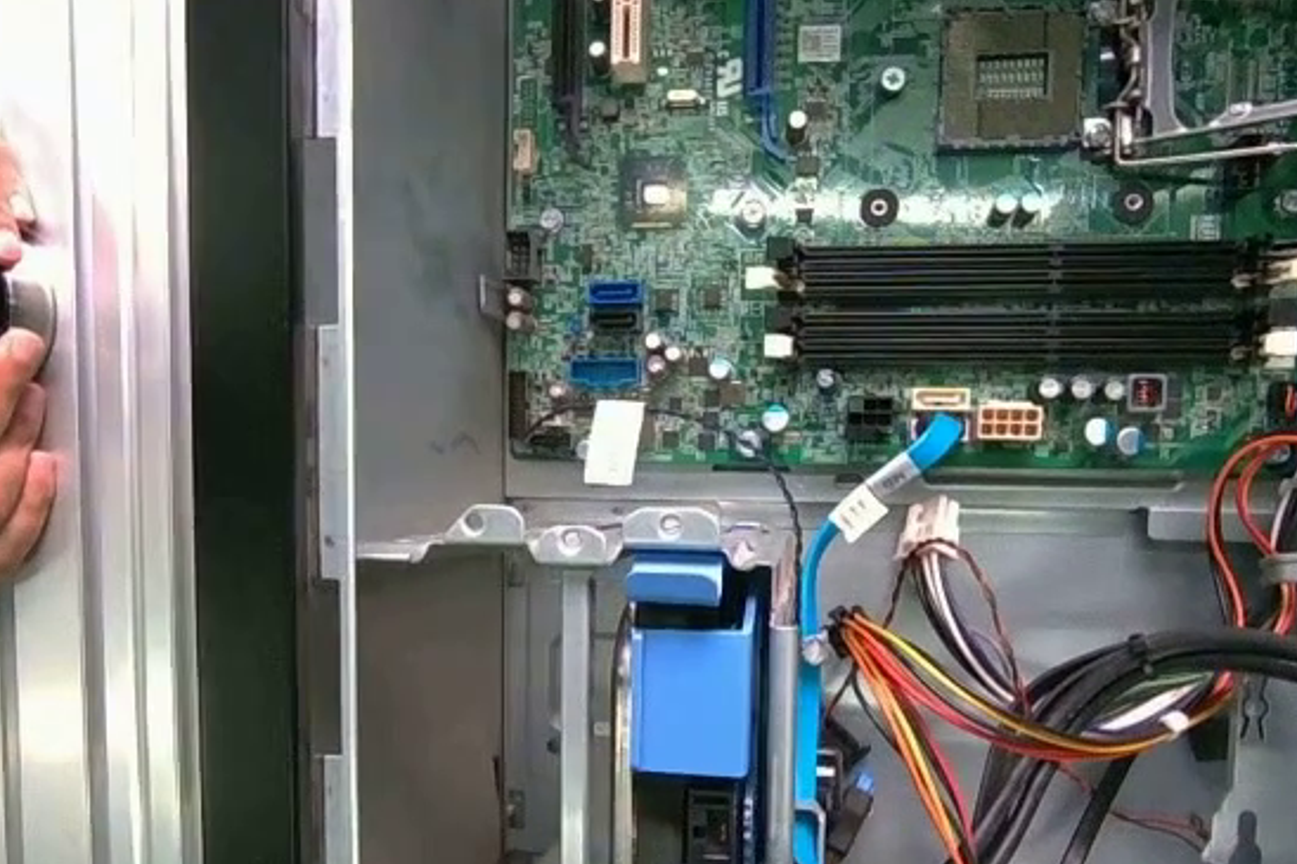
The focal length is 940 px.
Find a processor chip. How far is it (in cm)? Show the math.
Pixel: (1014, 62)
Edge pixels: (943, 79), (1082, 79)
Apparent size = 1082 - 943 = 139 px
Physical size ≈ 4.1 cm
Depth = focal length · physical size / apparent size = 940 · 4.1 / 139 = 27.7 cm
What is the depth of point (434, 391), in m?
0.263
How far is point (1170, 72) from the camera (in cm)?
26.8
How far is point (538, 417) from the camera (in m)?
0.311
